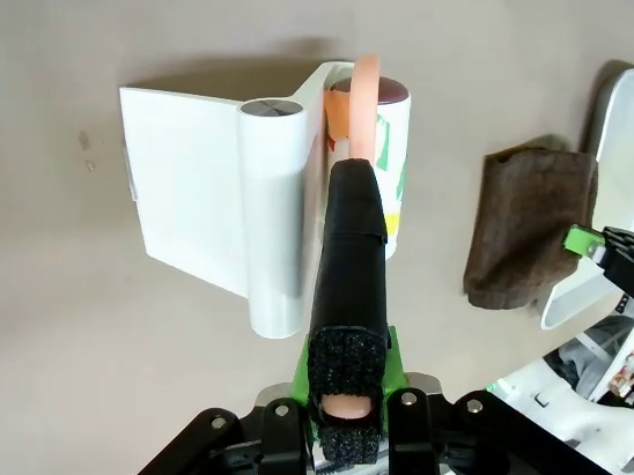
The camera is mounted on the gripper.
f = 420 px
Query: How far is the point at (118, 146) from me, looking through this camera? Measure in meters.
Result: 0.206 m
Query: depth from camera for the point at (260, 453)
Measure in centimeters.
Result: 9.0 cm
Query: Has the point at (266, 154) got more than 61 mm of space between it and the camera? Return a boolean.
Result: True
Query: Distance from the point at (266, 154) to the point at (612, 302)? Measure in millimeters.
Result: 876 mm
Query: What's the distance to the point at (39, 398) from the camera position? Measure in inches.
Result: 10.2 in
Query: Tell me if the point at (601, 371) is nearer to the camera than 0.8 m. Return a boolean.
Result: False
